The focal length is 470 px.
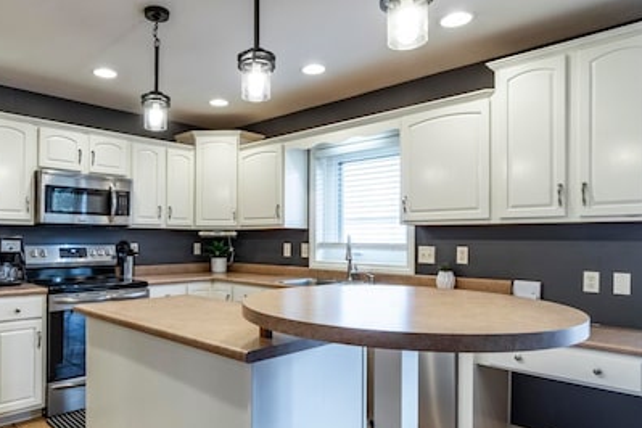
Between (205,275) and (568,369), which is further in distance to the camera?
(205,275)

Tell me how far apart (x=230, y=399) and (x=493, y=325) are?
2.53 feet

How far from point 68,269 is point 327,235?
223 cm

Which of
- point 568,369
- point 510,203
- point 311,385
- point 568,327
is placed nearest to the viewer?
point 568,327

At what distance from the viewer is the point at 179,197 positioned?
4221 millimetres

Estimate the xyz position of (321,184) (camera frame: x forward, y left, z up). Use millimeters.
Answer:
(4164, 26, 255)

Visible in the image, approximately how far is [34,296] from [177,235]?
172cm

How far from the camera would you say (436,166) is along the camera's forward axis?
3132 mm

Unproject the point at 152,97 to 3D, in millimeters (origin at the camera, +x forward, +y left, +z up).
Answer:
(2041, 768, 523)

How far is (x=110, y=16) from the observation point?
241 centimetres

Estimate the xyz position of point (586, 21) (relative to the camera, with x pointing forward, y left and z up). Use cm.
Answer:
(277, -139, 102)

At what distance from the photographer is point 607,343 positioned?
7.65ft

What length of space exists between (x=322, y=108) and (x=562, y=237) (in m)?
2.18

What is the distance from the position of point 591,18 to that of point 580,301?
5.04 ft

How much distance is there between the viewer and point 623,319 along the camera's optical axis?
8.93 feet

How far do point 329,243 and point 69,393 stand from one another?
7.71 feet

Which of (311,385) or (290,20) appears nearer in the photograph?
(311,385)

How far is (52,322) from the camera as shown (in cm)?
298

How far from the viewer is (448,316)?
118 centimetres

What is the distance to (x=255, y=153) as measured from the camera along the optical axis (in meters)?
4.21

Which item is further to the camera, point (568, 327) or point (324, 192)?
point (324, 192)

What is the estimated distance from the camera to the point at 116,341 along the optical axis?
6.02 feet

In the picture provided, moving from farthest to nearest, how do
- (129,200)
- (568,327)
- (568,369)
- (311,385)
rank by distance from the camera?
(129,200)
(568,369)
(311,385)
(568,327)
